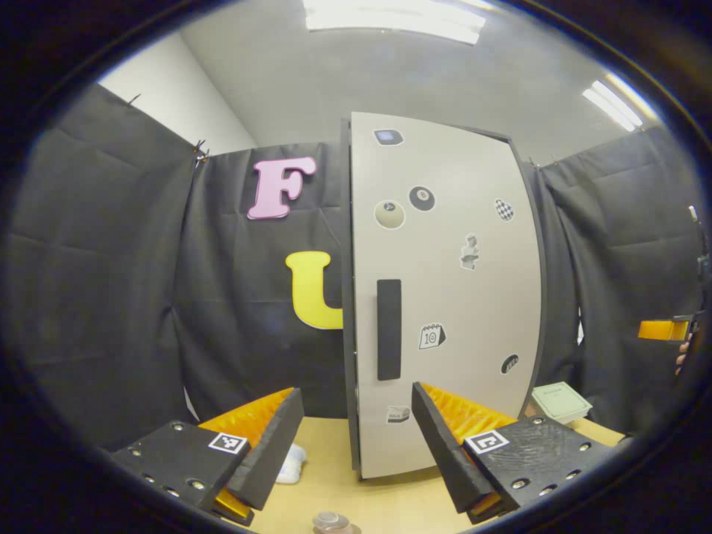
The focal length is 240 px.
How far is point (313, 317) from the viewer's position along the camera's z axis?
2.605 feet

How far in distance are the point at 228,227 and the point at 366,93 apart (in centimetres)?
186.7

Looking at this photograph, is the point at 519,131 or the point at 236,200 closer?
the point at 236,200

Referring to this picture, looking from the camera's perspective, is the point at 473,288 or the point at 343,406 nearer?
the point at 473,288

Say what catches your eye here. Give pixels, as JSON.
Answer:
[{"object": "pale green booklet", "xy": [559, 400]}, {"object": "small clear bottle", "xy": [331, 521]}]

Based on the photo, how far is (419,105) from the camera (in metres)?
1.666

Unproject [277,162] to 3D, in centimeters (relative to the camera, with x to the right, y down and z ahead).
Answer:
(-35.5, -54.2, 93.6)

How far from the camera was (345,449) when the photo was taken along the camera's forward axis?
554 mm

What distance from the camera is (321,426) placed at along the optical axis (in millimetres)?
700

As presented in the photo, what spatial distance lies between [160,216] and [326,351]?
913 mm

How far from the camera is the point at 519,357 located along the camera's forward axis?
35.2 centimetres

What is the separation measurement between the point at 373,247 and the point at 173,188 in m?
1.021

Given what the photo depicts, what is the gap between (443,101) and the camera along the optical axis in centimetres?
155.3

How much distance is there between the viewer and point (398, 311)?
0.342 meters

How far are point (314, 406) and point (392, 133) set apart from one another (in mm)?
1009

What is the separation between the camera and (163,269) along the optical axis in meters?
0.710

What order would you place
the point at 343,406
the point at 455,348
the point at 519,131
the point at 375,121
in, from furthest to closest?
the point at 519,131
the point at 343,406
the point at 375,121
the point at 455,348

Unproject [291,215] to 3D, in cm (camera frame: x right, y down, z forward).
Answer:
(-25.7, -23.2, 89.3)
